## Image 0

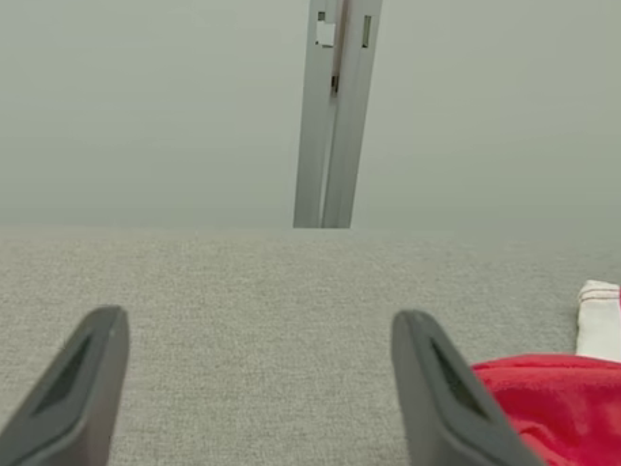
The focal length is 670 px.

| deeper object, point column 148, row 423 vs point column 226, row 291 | Point column 226, row 291. |
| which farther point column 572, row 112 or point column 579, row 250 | Point column 572, row 112. |
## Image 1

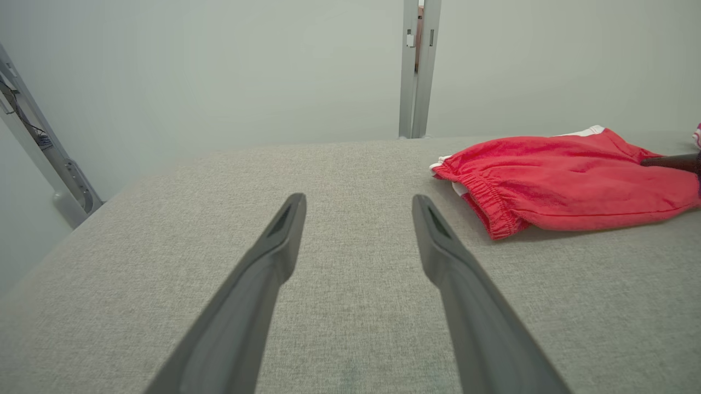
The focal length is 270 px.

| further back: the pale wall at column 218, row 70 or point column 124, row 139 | Point column 124, row 139. |
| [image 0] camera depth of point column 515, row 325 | 40.9cm. |
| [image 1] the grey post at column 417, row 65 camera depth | 65.6cm. |
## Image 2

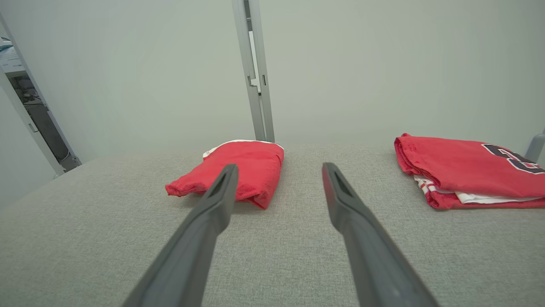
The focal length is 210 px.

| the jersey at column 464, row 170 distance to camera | 30.3cm. |
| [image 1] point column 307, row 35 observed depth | 61.7cm. |
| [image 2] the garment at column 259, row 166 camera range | 32.9cm. |
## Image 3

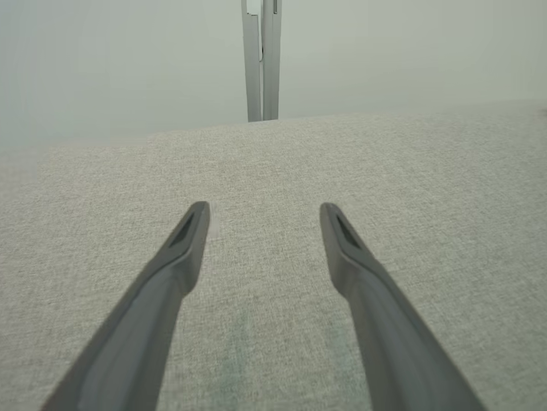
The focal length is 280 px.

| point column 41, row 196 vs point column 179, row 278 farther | Point column 41, row 196. |
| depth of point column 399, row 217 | 20.6cm. |
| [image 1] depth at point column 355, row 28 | 60.8cm. |
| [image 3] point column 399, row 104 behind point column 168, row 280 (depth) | 67.8cm. |
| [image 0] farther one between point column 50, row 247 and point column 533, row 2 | Point column 533, row 2. |
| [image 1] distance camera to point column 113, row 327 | 19.4cm. |
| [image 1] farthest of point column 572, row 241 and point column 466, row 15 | Point column 466, row 15. |
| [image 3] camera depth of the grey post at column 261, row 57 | 59.8cm. |
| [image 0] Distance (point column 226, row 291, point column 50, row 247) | 14.3cm. |
